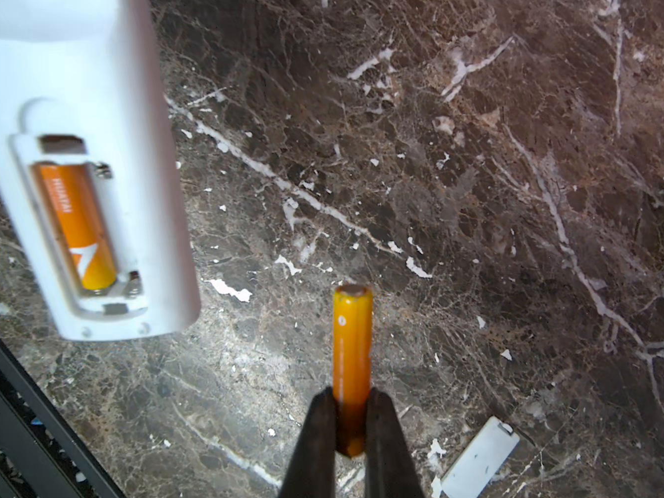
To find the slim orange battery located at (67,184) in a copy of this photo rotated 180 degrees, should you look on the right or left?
Right.
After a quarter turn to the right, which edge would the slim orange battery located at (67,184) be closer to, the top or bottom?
Top.
